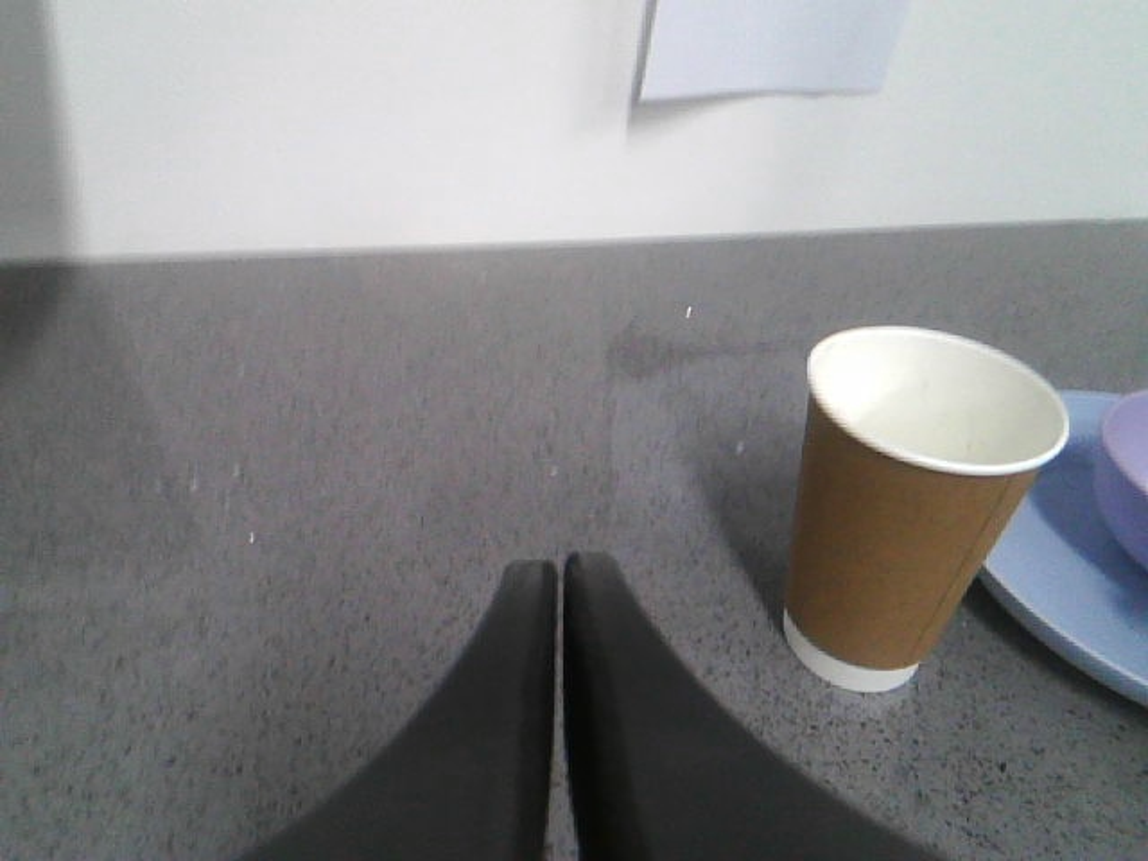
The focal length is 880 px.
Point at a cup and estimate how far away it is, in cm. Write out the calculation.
Pixel: (930, 429)
Edge pixels: (911, 678), (944, 335)
Span in pixels = √((944 - 911)² + (678 - 335)²) = 345 px
True span ≈ 14.0 cm
Depth = focal length · true span / span in pixels = 880 · 14.0 / 345 = 35.7 cm
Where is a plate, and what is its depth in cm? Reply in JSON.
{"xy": [1059, 569], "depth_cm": 41.0}
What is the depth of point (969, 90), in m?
0.68
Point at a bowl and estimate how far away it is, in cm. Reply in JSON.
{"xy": [1121, 452], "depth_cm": 42.2}
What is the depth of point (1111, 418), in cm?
43.4
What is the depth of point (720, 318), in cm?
60.5
